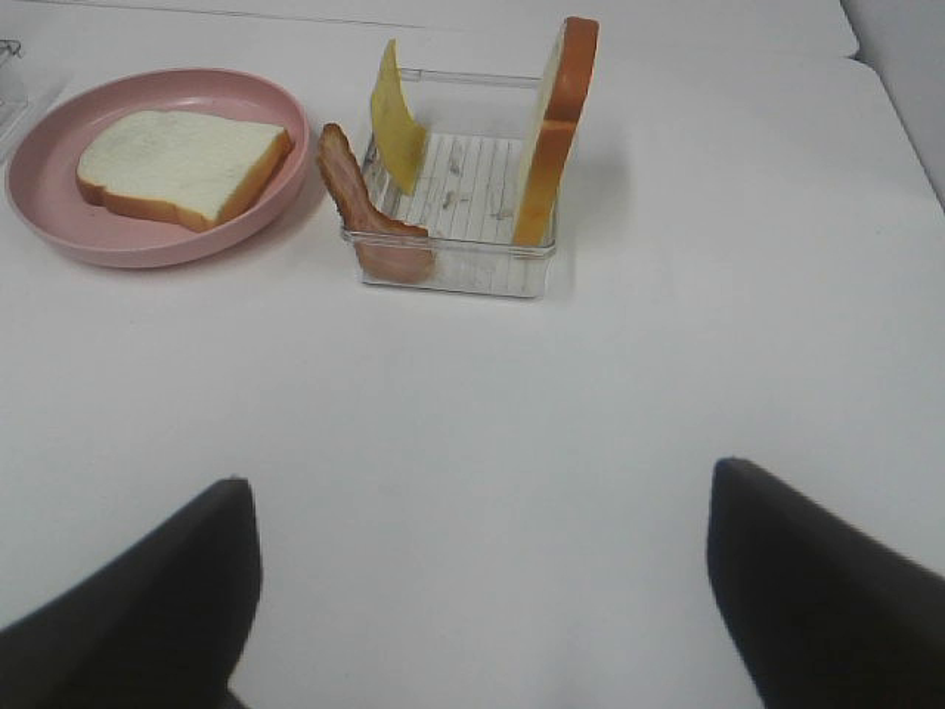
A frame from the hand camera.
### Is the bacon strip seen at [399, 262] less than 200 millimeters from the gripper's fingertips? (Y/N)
N

